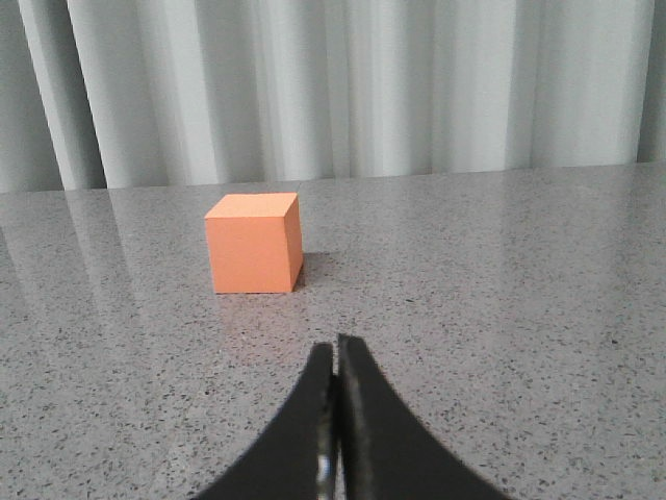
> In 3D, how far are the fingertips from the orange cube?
10 inches
